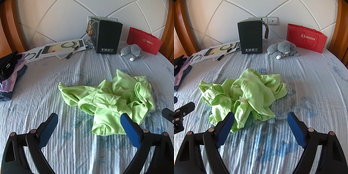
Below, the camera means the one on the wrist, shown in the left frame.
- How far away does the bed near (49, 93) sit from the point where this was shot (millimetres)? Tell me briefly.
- Seen from the camera, the bed near (49, 93) lies at a depth of 281 millimeters.
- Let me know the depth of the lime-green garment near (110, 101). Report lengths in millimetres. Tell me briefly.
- The camera is separated from the lime-green garment near (110, 101) by 178 millimeters.
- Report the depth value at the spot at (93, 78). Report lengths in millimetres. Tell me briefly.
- The depth of the spot at (93, 78) is 318 millimeters.
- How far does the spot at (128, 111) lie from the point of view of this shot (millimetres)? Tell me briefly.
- The estimated depth of the spot at (128, 111) from the camera is 179 millimeters.
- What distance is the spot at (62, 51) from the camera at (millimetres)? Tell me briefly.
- The spot at (62, 51) appears at a camera distance of 445 millimeters.
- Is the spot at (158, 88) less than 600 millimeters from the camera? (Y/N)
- Y.
